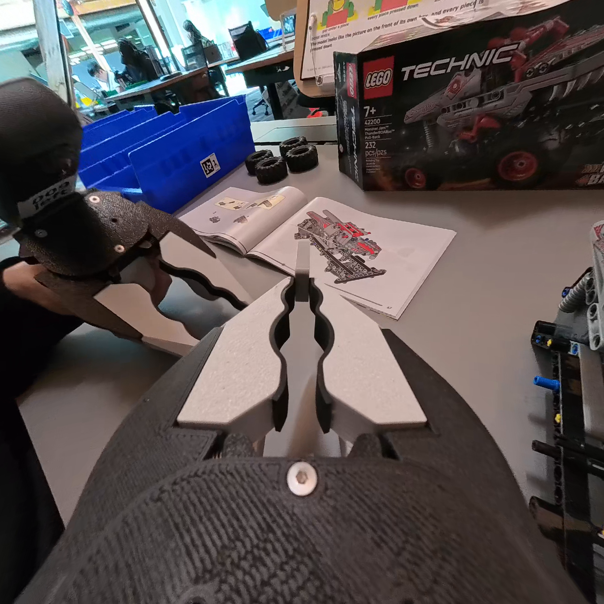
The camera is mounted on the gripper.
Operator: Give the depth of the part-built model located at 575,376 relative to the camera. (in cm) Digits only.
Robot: 12.4
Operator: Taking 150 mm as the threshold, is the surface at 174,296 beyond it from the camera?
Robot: yes
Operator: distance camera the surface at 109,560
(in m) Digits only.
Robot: 0.040
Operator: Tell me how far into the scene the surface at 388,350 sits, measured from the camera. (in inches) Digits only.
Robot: 3.3
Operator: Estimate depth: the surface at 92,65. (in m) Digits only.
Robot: 3.622
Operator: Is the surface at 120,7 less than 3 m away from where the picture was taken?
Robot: no
